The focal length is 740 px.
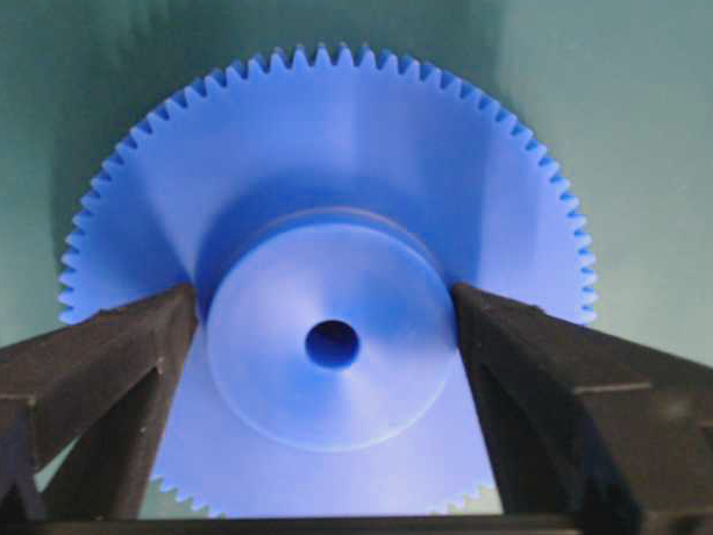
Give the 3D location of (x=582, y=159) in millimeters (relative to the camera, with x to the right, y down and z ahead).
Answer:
(57, -27, 188)

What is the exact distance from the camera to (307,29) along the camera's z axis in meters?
0.173

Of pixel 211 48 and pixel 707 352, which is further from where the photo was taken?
pixel 707 352

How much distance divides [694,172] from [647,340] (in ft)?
0.157

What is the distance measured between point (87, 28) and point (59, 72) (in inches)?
0.50

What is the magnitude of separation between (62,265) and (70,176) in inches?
0.94

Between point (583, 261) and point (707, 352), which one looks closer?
point (583, 261)

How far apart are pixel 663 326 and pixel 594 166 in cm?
5.1

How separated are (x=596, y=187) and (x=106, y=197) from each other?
122 mm

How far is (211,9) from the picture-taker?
0.171 metres

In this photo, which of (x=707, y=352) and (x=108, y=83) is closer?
(x=108, y=83)

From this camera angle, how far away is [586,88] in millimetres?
182

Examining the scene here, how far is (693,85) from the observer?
7.23 inches

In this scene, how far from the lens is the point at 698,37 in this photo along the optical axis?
18.0 cm

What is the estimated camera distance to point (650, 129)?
0.613 feet

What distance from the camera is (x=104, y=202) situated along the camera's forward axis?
0.172 metres

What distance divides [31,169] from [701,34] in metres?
0.167

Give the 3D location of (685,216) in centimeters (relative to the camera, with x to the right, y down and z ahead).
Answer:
(8.6, -1.3, 19.5)

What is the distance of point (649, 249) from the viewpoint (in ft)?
0.649

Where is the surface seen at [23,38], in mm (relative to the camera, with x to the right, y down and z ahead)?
(-78, -54, 170)

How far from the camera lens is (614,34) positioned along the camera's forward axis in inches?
7.01
